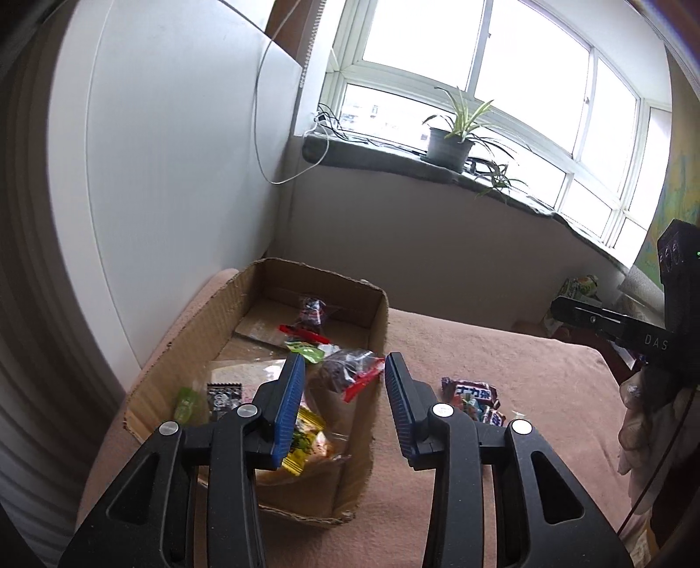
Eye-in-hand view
point column 241, row 188 z distance from camera: 17 inches
measured depth of point column 380, row 107: 47 inches
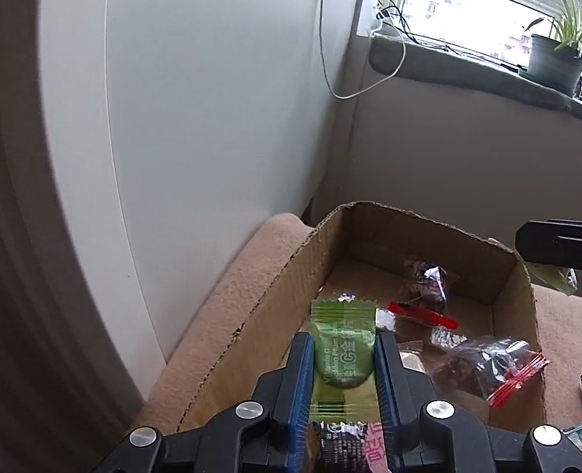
point column 496, row 206 z distance from camera: 27 inches
measured depth of point column 180, row 22: 6 inches
